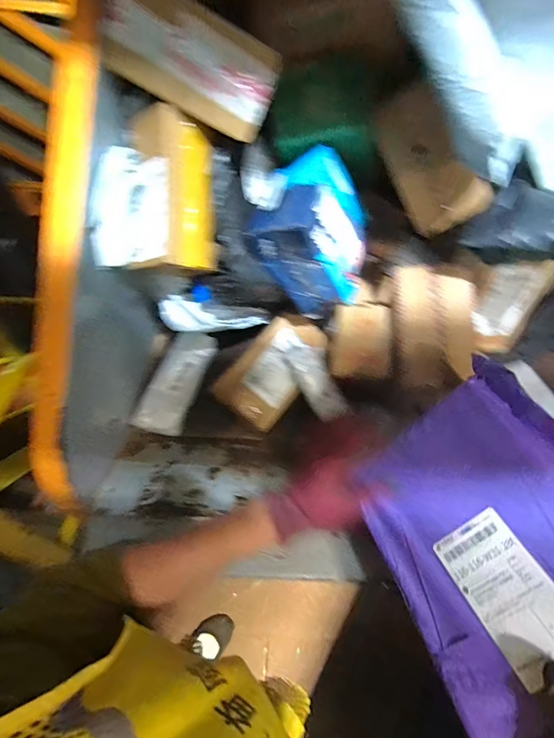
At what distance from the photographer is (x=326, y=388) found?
63.8 cm

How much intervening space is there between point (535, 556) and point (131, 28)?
2.366 ft

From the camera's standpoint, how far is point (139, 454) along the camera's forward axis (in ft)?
2.059

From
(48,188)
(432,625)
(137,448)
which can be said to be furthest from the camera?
(137,448)

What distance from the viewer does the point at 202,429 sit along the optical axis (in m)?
0.680

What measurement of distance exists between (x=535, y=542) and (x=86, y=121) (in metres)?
0.642

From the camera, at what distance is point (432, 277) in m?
0.564

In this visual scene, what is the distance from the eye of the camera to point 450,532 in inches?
15.45

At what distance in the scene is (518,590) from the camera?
0.343 meters

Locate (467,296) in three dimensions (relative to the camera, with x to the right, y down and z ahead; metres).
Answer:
(0.277, -0.106, 0.549)

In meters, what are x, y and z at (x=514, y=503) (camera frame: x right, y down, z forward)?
(0.231, 0.131, 0.367)

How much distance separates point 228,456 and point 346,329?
0.291 metres

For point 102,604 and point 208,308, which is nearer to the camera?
point 102,604

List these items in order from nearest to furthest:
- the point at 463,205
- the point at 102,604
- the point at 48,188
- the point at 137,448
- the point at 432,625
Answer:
the point at 102,604 < the point at 432,625 < the point at 48,188 < the point at 463,205 < the point at 137,448

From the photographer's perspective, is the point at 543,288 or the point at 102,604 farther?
the point at 543,288

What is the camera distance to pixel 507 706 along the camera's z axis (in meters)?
0.322

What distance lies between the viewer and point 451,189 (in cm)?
54.2

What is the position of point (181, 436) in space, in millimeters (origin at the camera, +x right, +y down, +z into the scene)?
(-170, 121, 672)

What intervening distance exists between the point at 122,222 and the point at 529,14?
507 mm

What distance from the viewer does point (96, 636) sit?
0.328 metres

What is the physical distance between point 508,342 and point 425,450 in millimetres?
362

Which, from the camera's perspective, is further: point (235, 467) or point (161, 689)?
point (235, 467)

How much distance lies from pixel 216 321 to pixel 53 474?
33.4cm
